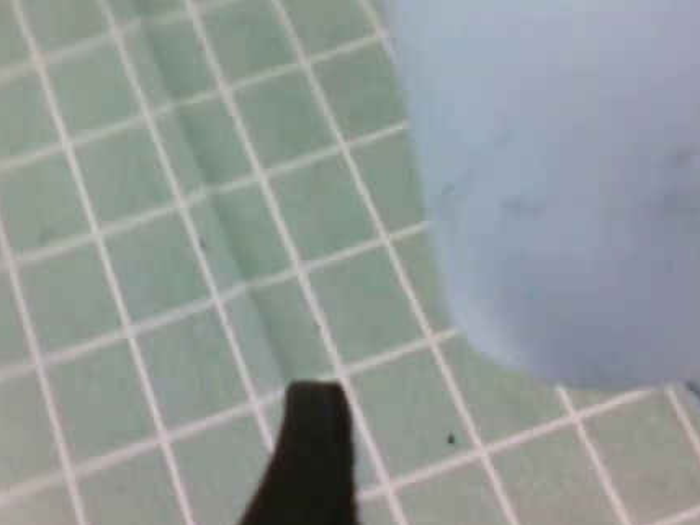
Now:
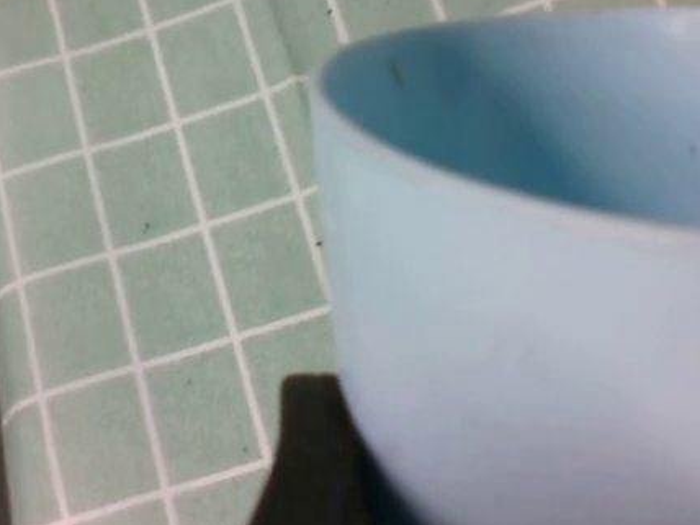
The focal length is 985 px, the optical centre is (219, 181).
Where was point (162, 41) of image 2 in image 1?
[49, 71]
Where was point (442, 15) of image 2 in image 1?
[297, 49]
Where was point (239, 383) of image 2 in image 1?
[134, 371]
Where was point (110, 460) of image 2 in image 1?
[15, 450]
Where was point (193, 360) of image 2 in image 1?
[91, 354]
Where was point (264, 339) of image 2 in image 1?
[156, 332]
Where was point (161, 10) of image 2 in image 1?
[46, 43]
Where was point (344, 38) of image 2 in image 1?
[216, 68]
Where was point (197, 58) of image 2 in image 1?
[82, 85]
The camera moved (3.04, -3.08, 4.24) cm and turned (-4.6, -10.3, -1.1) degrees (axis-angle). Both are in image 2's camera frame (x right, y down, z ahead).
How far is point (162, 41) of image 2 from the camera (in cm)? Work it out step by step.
Same point in image 1: (49, 71)
Lens distortion: small
Without the rotation = (49, 71) rotated by (4.6, 10.3, 1.1) degrees = (230, -10)
Shift in x = 230 - 162 = 68 px
Pixels from centre = 230 - 219 = 11 px
Depth = (focal length * move right - pixels from centre * move ahead) / shift = (985 * 3.04 - 11 * 4.24) / 68 = (2994.4 - 46.64) / 68 = 2947.76 / 68 = 43.3 cm
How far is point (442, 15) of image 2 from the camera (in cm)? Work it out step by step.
Same point in image 1: (297, 49)
Lens distortion: small
Without the rotation = (297, 49) rotated by (4.6, 10.3, 1.1) degrees = (486, -35)
Shift in y = -35 - 15 = -50 px
Pixels from centre = -35 - 181 = -216 px
Depth = (focal length * move down - pixels from centre * move ahead) / shift = (985 * (-3.08) - (-216) * 4.24) / (-50) = (-3033.8 - (-915.84)) / (-50) = -2117.96 / (-50) = 42.4 cm
